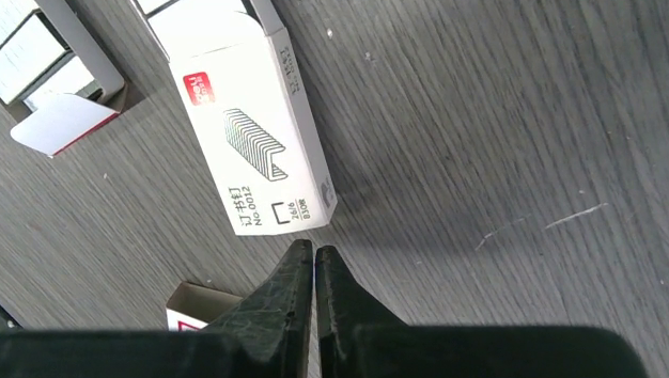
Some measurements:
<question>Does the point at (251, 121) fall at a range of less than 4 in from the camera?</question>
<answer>no</answer>
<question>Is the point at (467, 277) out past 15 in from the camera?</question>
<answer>no</answer>
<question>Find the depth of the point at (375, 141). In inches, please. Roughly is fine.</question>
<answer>approx. 5 in</answer>
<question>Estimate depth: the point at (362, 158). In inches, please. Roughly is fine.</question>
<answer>approx. 5 in</answer>
